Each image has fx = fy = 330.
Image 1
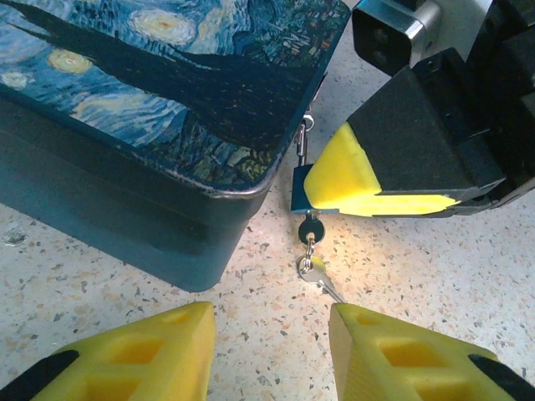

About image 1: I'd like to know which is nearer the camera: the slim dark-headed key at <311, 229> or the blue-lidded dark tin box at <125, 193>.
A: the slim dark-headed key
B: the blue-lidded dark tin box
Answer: B
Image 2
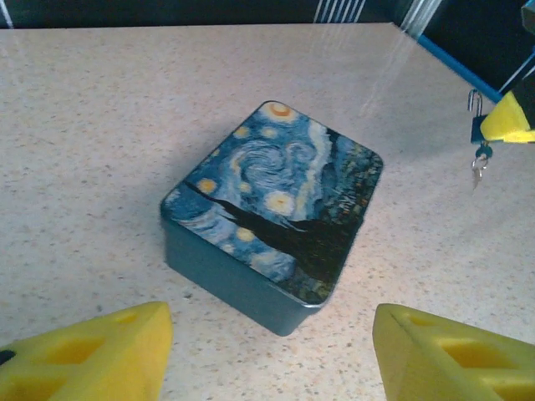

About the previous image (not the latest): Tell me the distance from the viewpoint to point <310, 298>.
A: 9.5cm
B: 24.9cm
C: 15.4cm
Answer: C
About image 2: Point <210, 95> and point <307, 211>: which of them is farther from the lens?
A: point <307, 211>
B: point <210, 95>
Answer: B
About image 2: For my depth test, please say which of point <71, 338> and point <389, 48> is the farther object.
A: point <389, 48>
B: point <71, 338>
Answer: A
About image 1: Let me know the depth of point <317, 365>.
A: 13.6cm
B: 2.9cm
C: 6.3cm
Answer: A
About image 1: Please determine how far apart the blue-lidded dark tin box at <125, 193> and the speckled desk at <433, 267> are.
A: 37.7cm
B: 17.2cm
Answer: B
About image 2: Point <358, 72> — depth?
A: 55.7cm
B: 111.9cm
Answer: A
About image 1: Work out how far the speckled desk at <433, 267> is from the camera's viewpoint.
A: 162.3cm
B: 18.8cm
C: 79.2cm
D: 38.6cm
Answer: B
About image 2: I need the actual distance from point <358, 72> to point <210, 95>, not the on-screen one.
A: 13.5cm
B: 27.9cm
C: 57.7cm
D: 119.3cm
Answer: B
